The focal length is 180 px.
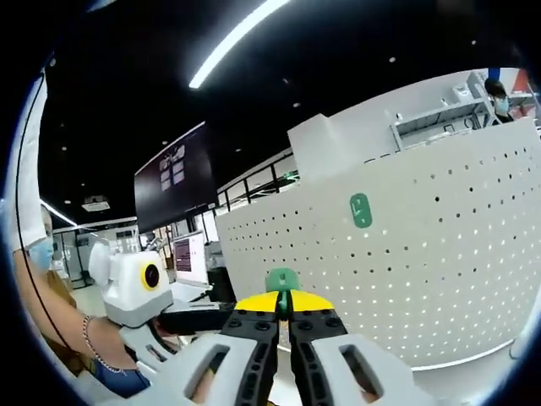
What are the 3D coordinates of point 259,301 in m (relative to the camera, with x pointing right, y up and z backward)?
(-0.012, -0.051, -0.087)

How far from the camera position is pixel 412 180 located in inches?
6.63

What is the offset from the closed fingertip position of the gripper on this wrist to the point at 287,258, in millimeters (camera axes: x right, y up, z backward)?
(1, -34, -179)

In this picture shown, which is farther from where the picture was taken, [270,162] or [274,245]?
[270,162]

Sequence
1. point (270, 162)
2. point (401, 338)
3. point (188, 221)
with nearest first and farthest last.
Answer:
point (401, 338) < point (188, 221) < point (270, 162)

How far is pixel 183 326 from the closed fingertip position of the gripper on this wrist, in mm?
138

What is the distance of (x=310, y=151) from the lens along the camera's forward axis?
282.2cm

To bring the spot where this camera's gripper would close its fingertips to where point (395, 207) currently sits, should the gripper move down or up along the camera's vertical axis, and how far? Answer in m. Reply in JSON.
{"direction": "up", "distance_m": 0.055}

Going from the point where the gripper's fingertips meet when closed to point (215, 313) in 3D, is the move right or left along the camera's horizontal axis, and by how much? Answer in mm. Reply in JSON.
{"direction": "left", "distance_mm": 83}

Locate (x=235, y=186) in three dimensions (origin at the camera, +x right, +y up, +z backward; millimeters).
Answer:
(-1340, 623, -5153)

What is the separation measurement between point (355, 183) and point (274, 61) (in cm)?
234.7

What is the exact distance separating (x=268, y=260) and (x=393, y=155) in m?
0.283

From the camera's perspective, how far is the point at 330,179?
9.46 inches

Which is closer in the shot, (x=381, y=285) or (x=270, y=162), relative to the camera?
(x=381, y=285)

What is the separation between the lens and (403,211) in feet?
0.591

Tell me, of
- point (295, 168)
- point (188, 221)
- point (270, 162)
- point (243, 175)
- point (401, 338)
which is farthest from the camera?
point (243, 175)

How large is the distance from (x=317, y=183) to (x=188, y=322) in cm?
24.7

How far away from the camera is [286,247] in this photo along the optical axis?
1.001 ft

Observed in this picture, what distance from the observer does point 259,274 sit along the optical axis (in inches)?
14.25

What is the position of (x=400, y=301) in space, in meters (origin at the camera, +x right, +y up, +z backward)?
(0.167, -0.132, -0.183)

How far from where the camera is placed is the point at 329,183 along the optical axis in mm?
243

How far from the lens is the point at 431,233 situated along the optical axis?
0.157 m

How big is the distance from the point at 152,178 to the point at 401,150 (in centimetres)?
222.9

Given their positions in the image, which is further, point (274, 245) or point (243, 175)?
point (243, 175)

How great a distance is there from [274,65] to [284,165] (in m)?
2.427

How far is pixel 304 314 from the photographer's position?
7.6cm

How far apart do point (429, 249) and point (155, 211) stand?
94.8 cm
